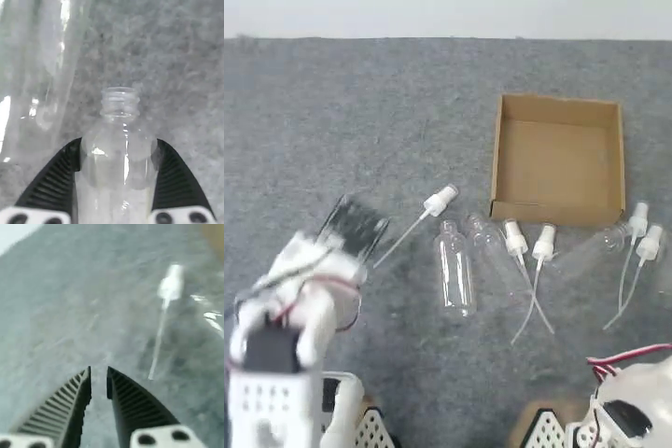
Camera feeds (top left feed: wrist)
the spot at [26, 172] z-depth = 15.6 cm
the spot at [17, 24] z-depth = 12.1 cm
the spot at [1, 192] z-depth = 16.3 cm
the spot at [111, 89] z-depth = 13.1 cm
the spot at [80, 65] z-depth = 12.8 cm
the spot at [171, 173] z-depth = 9.9 cm
